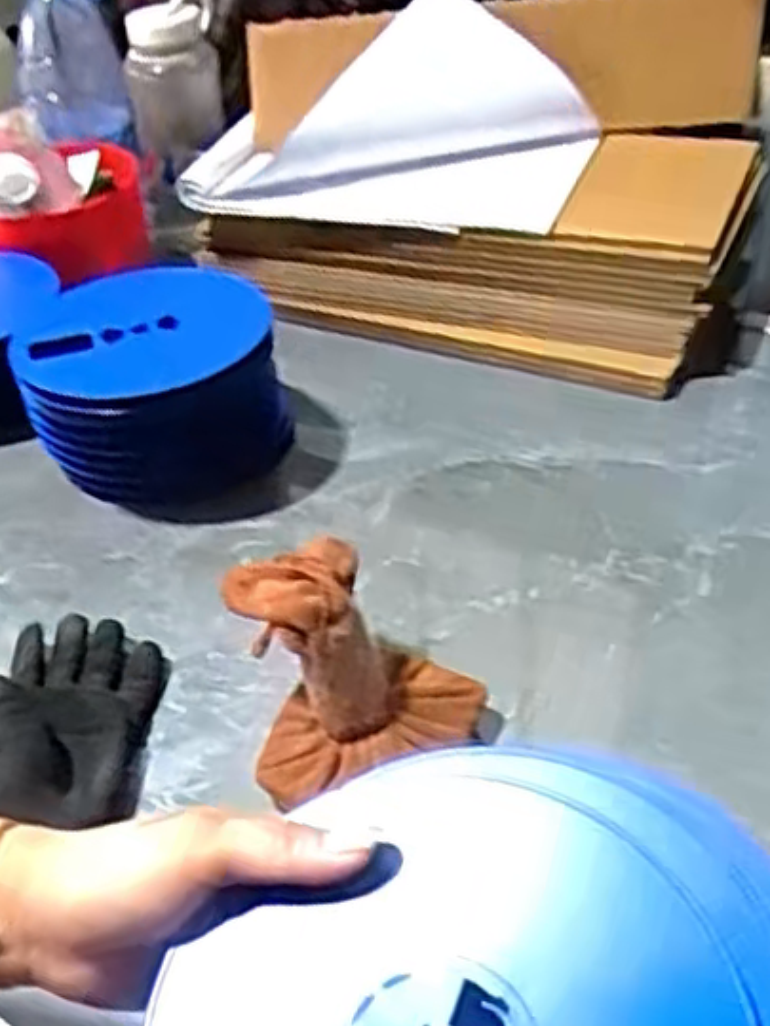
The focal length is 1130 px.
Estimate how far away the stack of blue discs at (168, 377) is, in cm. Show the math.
Edge pixels: (19, 391), (284, 391)
Real size ≈ 18.8 cm
Size in pixels = 284 - 19 = 265 px
Depth = focal length * real size / size in pixels = 1130 * 18.8 / 265 = 80.2 cm
